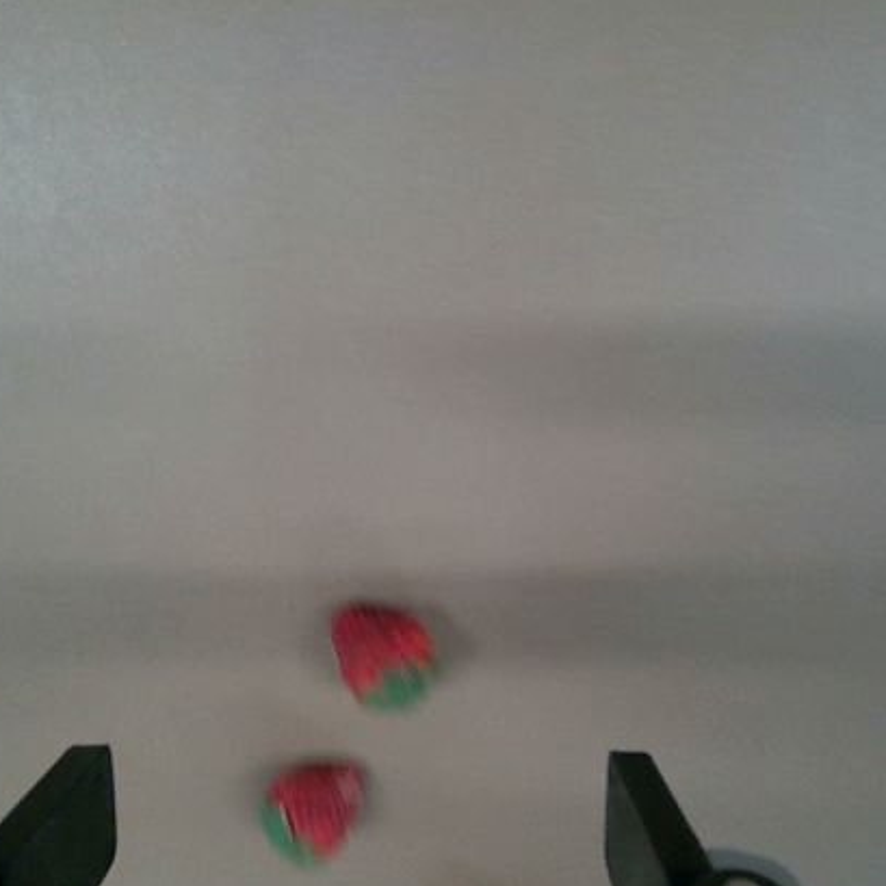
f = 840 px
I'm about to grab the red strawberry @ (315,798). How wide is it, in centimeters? I'd put it at 3.2 cm.
